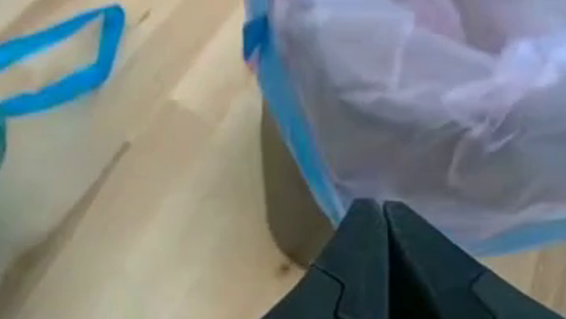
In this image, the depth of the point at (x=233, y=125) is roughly 0.410 m.
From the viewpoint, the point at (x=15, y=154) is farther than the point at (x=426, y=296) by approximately 0.305 m.
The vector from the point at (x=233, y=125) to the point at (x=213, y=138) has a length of 0.019 m.
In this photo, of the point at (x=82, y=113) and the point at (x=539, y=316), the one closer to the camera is the point at (x=539, y=316).
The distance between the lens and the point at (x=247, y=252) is 0.367 m.
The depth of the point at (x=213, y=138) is 0.402 m.
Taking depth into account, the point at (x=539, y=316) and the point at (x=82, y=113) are 0.379 m apart.
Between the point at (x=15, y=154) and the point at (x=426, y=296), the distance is 0.363 m.
